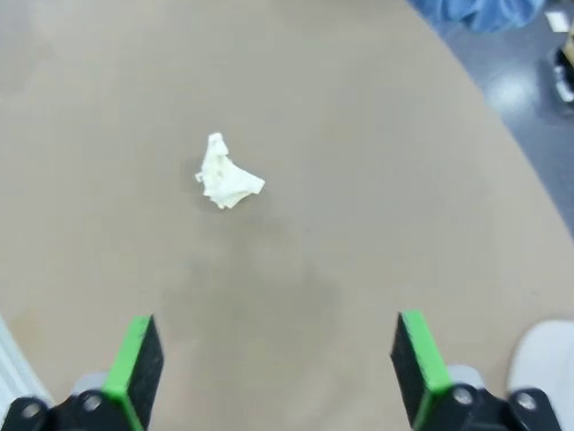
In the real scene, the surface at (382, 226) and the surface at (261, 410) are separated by 22.1 centimetres, point to point.
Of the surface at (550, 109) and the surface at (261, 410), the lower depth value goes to the surface at (261, 410).
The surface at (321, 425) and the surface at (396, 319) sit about 13.3 centimetres from each other.
